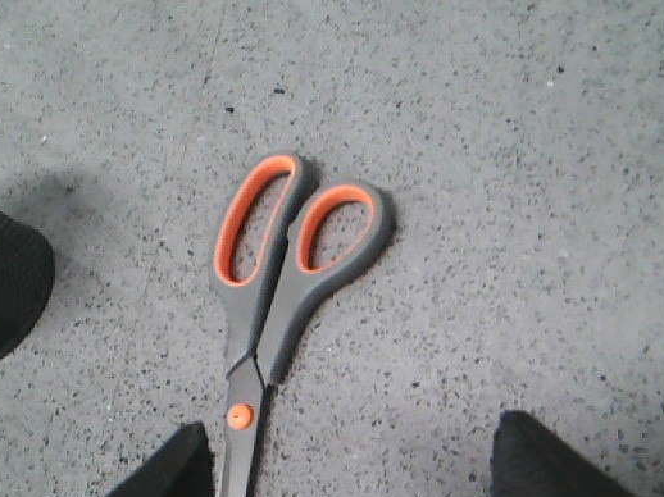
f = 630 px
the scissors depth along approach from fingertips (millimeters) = 145
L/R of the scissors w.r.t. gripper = left
